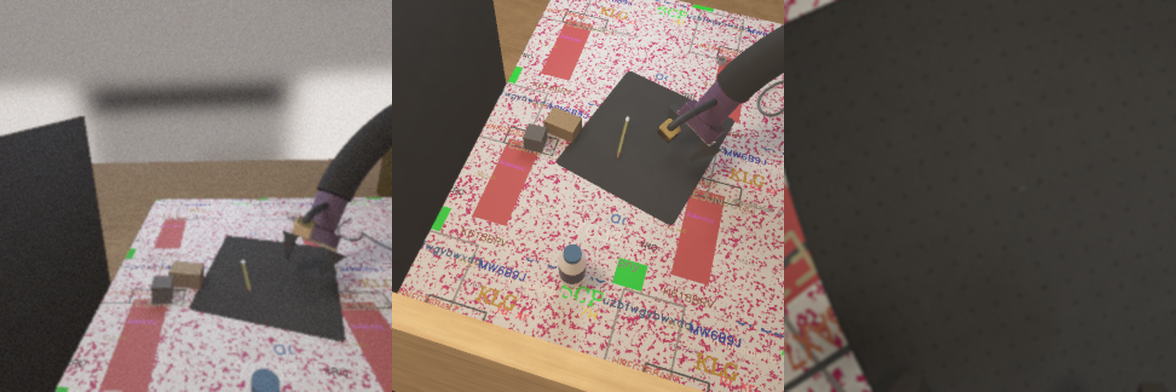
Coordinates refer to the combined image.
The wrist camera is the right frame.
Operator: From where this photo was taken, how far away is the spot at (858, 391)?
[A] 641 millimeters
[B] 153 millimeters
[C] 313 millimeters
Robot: [B] 153 millimeters
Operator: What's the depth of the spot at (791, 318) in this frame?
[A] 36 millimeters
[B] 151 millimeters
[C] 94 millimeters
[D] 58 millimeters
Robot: [B] 151 millimeters
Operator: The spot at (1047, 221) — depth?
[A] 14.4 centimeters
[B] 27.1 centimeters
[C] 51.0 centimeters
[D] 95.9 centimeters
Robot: [A] 14.4 centimeters
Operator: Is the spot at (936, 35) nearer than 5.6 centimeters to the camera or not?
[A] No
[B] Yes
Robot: [A] No
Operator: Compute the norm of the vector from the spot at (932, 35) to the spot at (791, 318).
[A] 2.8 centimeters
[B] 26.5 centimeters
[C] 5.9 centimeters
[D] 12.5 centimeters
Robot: [D] 12.5 centimeters
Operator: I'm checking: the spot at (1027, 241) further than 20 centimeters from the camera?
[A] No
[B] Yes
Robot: [A] No
